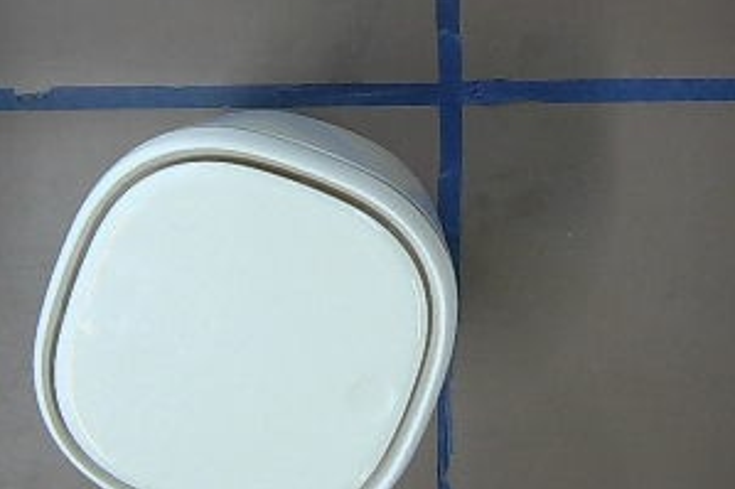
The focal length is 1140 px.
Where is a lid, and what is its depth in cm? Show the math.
Position in the image: (234, 357)
Edges: (57, 273), (426, 416)
Apparent size = √((426 - 57)² + (416 - 273)²) = 396 px
Physical size ≈ 12.8 cm
Depth = focal length · physical size / apparent size = 1140 · 12.8 / 396 = 36.8 cm
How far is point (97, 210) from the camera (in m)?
0.361
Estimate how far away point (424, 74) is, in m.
0.491
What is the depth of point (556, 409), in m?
0.508
